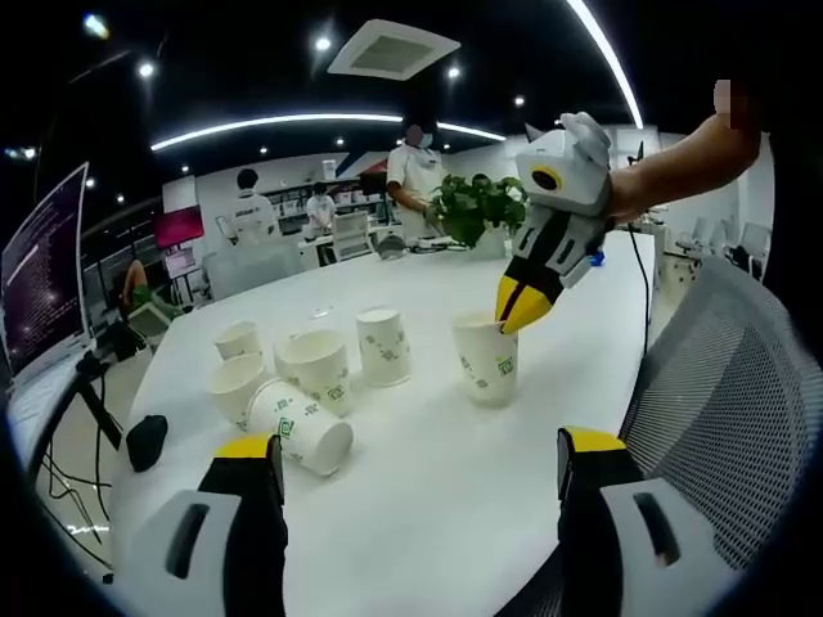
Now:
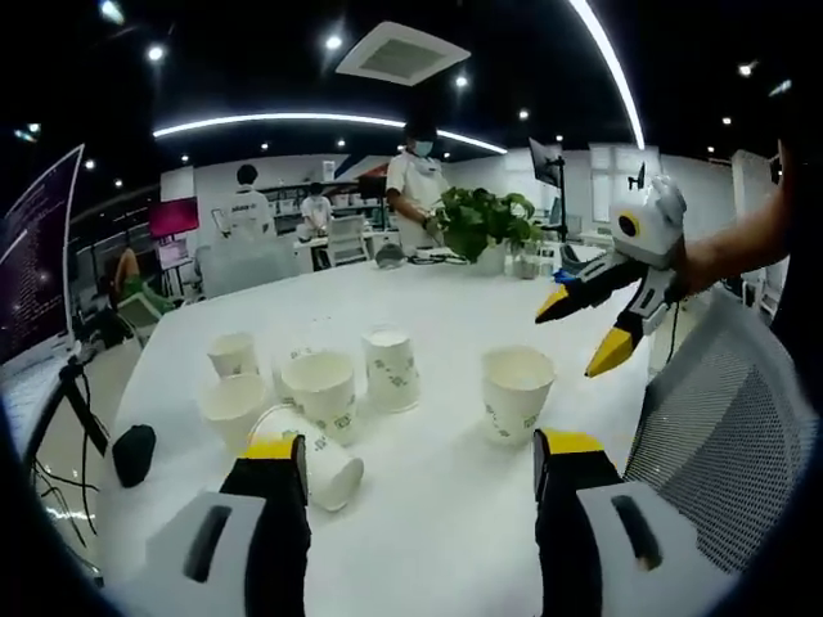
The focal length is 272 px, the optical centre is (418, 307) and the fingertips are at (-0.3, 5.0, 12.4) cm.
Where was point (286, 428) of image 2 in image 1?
[280, 399]
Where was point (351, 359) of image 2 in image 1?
[343, 336]
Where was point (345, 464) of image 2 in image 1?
[332, 426]
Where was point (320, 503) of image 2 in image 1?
[312, 468]
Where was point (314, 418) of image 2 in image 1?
[308, 390]
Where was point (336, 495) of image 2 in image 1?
[327, 460]
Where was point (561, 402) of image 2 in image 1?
[553, 370]
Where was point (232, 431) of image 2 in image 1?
[235, 410]
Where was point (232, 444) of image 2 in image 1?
[234, 422]
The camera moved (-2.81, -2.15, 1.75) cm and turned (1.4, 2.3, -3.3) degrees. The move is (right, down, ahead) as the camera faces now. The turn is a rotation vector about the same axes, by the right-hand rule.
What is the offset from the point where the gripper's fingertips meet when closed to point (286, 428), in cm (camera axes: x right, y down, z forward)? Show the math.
Match in image 1: (280, 399)
Lens distortion: too large to triangulate
Depth ≈ 18.9 cm
Right of the camera ≈ -10.9 cm
Down from the camera ≈ 9.9 cm
From the fingertips = (right, down, depth) - fingertips = (-10.9, 9.9, 18.9) - (-0.3, 5.0, 12.4) = (-10.6, 4.9, 6.5) cm
Between the fingers? no
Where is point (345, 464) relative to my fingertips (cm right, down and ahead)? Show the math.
Match in image 1: (332, 426)
Lens distortion: too large to triangulate
Depth ≈ 17.6 cm
Right of the camera ≈ -5.5 cm
Down from the camera ≈ 11.9 cm
From the fingertips = (right, down, depth) - fingertips = (-5.5, 11.9, 17.6) - (-0.3, 5.0, 12.4) = (-5.2, 6.9, 5.2) cm
Between the fingers? no
